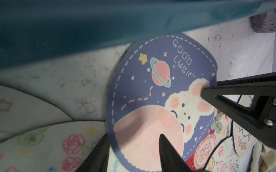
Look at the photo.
the floral coaster at (44, 141) left/right of gripper ... left
